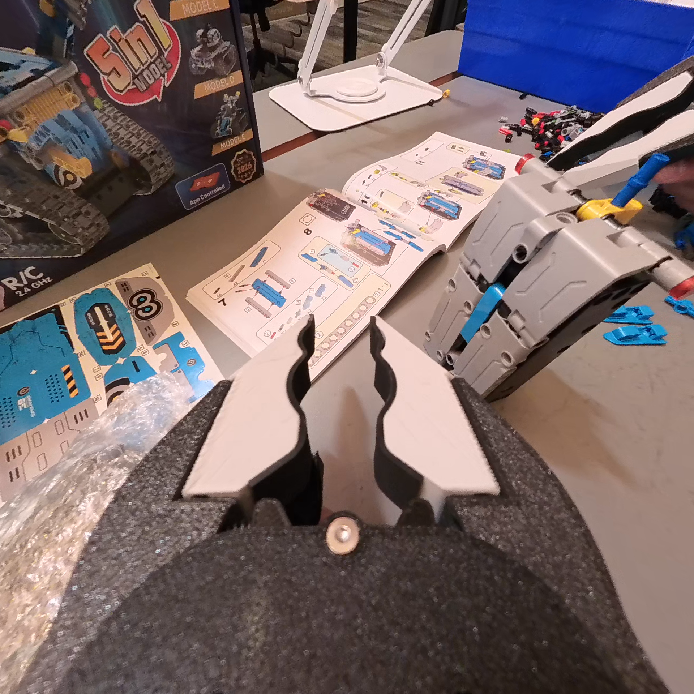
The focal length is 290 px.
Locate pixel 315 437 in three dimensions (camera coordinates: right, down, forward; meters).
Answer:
(-0.019, 0.054, 0.172)

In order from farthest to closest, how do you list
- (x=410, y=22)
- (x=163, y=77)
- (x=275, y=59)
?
(x=275, y=59) → (x=410, y=22) → (x=163, y=77)

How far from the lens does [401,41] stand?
412 millimetres

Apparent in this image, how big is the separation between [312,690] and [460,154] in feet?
1.402

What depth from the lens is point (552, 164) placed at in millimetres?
263

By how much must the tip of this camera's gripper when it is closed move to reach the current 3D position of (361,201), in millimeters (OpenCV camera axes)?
(14, -129, 136)

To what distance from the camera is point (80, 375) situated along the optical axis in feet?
0.634

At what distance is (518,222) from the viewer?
0.111 m

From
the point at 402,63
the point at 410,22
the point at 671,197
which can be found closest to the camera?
the point at 671,197

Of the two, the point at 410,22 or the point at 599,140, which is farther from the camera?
the point at 410,22

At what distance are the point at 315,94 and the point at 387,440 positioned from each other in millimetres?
524

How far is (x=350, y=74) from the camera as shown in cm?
47.2

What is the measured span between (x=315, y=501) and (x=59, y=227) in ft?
0.869

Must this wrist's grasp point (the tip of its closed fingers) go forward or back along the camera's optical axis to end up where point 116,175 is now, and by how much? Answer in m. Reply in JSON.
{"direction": "forward", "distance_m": 0.068}

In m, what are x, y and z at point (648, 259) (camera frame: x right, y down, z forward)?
(0.092, -0.027, 0.089)

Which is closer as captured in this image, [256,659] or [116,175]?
[256,659]

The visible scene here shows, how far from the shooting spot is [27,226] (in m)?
0.201

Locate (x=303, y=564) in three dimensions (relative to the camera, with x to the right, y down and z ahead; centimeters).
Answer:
(-0.7, 3.6, 4.8)

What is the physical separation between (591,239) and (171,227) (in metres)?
0.312

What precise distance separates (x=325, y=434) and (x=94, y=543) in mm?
125

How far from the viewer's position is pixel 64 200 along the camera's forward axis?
0.680 ft

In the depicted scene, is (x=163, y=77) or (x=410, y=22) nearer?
(x=163, y=77)

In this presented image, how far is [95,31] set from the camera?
171 mm

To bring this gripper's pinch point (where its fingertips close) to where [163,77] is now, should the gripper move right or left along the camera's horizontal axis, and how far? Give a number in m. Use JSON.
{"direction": "left", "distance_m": 0.130}

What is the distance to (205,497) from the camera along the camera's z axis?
62 millimetres

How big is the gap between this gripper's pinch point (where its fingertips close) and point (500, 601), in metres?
0.123

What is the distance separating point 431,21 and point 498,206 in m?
1.529
